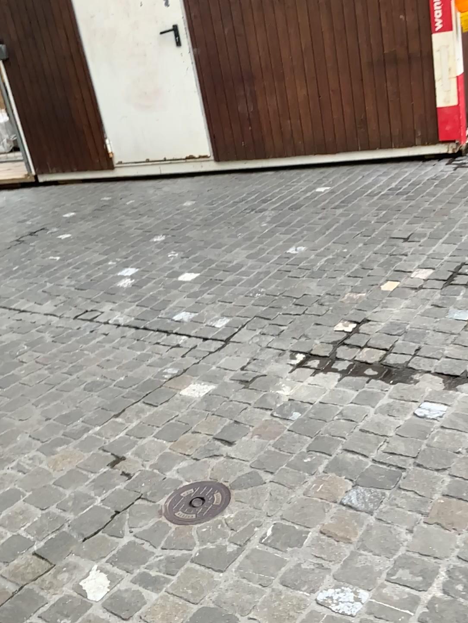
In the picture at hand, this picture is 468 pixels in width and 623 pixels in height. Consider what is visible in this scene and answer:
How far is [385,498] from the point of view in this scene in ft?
5.99

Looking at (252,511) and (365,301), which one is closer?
(252,511)

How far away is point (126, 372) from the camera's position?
9.33ft

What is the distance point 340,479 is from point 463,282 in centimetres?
147

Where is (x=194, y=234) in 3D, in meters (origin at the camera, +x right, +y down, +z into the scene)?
(-0.26, -0.51, 4.50)

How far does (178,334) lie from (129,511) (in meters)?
1.26

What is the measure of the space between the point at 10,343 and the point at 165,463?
1500 mm

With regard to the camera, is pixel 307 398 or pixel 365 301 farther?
pixel 365 301

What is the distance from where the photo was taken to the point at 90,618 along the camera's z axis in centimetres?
161

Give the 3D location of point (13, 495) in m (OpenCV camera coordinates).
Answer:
(-0.66, 0.55, 2.15)

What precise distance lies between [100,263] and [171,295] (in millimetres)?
883

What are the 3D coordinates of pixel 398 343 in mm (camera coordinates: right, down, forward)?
(639, 125, 2674)

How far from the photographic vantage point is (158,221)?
16.0 feet

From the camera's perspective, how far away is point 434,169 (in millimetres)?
4817

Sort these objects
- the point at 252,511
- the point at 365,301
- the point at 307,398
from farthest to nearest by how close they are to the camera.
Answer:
the point at 365,301 > the point at 307,398 > the point at 252,511

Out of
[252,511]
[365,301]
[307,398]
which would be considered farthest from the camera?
[365,301]

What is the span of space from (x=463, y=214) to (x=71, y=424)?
8.26 feet

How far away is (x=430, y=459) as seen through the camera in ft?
6.41

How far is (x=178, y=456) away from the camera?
86.6 inches

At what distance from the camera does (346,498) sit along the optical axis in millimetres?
1853

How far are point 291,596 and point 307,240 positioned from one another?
8.76 feet

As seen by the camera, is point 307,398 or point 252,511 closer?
point 252,511

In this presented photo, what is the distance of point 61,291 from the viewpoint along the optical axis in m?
3.94
